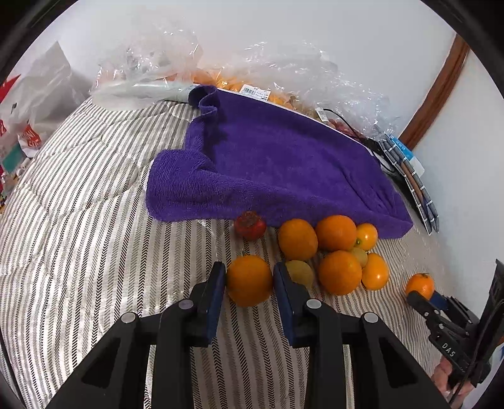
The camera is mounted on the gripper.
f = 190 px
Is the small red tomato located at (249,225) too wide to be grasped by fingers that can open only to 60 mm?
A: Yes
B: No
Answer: B
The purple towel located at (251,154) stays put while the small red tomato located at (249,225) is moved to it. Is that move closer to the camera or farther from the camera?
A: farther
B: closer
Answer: A
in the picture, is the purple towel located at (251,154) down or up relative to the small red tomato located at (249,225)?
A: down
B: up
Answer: B
